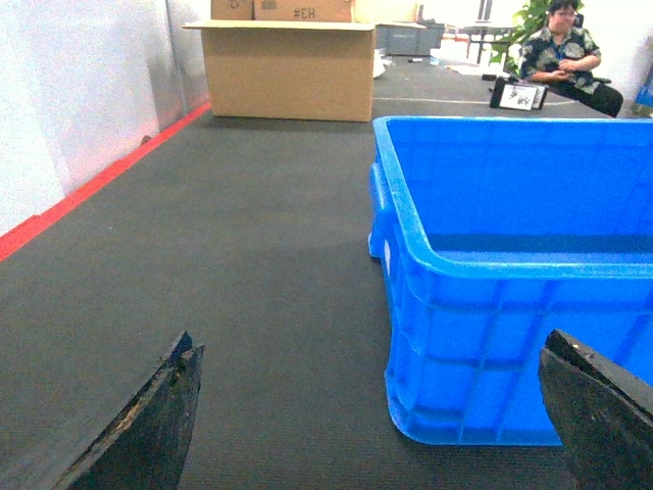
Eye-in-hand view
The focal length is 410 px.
[request] Which is the far one, the surface at x=531, y=241 or the surface at x=231, y=104?
[reply] When the surface at x=531, y=241 and the surface at x=231, y=104 are compared by camera distance, the farther is the surface at x=231, y=104.
[request] Camera-to-surface at x=372, y=411 range? [mm] Roughly is fine.
[reply] From where the picture was taken, the surface at x=372, y=411 is about 345 mm away.
[request] How far away from the viewer does the surface at x=213, y=330 sit? [mm] Roughly is fine.
[reply] Seen from the camera, the surface at x=213, y=330 lies at a depth of 424 mm.
[request] At what distance from the camera does the surface at x=145, y=112 appear? [mm] Roughly is fine.
[reply] Along the camera's viewing axis, the surface at x=145, y=112 is 953 mm out.
[request] distance camera the surface at x=578, y=157
[mm] Roughly is fine.
[reply] The distance between the lens and the surface at x=578, y=157 is 512 mm.
[request] quick q: the surface at x=165, y=238 under 1000 mm from the cam? Write 1 for yes and 0 for no.
[reply] 1
